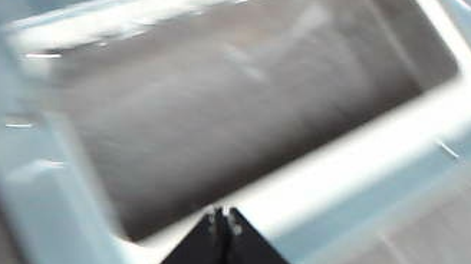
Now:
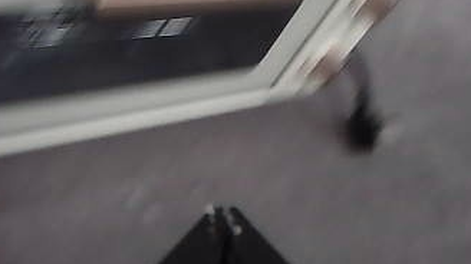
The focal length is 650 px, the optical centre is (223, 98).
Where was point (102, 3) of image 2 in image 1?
out of view
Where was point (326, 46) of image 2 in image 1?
out of view
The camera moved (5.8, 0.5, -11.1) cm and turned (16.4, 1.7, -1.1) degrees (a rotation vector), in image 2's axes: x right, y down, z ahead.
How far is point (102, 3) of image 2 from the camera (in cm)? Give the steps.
In image 1: out of view, so can't triangulate
Depth ~ 30.7 cm
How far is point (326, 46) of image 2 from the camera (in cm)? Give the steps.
In image 1: out of view, so can't triangulate
Depth ~ 51.6 cm
